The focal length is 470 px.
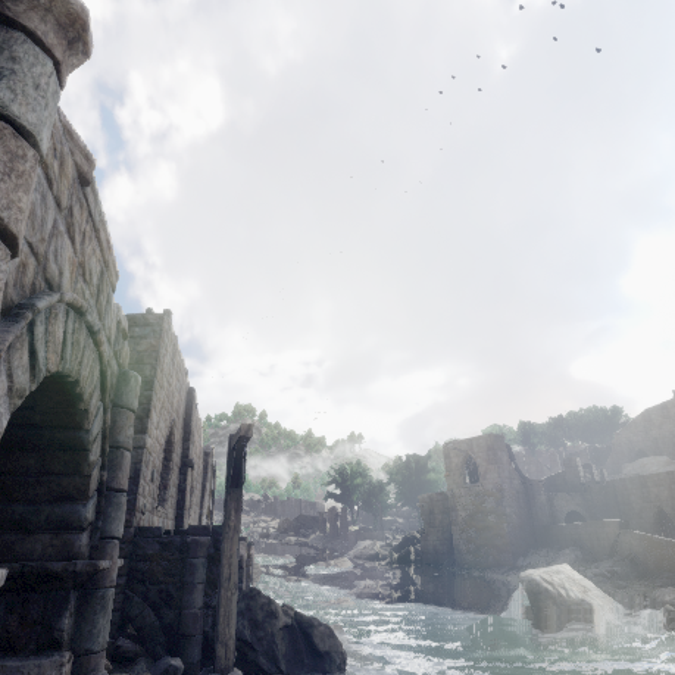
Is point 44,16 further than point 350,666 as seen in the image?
No

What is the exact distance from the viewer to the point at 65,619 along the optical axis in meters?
5.54

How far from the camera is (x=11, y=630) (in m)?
5.36

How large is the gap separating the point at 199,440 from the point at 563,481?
38530 millimetres

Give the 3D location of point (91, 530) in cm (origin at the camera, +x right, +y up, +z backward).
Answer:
(-337, -265, -635)

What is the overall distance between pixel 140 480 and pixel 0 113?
10.2m

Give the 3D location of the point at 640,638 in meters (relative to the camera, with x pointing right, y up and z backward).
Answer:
(14.85, -14.84, -22.92)

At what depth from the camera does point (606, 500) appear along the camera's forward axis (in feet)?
148

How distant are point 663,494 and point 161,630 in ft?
144

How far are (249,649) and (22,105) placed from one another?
15271 millimetres

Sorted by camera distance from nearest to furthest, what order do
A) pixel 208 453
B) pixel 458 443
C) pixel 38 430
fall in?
pixel 38 430 → pixel 208 453 → pixel 458 443

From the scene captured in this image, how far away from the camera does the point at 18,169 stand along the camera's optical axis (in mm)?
2503

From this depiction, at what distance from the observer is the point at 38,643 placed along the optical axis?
538cm

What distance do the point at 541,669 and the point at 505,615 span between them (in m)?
9.10

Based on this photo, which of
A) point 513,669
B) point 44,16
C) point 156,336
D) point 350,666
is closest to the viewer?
point 44,16

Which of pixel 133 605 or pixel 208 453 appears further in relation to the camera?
pixel 208 453

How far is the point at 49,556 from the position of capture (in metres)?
5.65

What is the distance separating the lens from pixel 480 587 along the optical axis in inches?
1423

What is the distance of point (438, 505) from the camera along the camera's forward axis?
157ft

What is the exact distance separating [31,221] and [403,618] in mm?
34849

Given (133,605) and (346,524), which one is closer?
(133,605)

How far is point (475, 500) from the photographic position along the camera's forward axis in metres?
43.2

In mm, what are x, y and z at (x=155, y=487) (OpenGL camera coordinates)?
(-5863, -4832, -14931)
